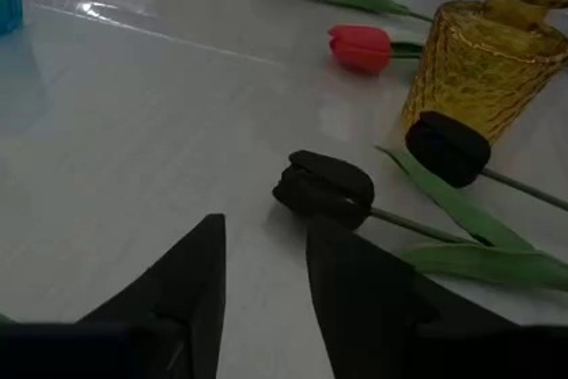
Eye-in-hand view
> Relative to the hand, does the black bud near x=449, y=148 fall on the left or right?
right
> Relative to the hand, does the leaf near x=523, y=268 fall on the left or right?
right
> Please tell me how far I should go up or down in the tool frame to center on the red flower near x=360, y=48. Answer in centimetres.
up by 2.4 centimetres
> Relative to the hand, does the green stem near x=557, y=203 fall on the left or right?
right
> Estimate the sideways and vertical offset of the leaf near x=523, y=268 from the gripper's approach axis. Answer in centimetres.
right by 12.5 centimetres / down by 5.9 centimetres
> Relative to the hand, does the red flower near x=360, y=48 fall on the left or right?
right
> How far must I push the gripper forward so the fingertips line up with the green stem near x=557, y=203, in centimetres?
12.5 centimetres
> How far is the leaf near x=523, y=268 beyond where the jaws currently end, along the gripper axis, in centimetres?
7.6 centimetres
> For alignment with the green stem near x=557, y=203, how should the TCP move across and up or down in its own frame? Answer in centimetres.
right by 17.2 centimetres / down by 4.9 centimetres
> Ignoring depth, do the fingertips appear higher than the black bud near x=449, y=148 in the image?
no
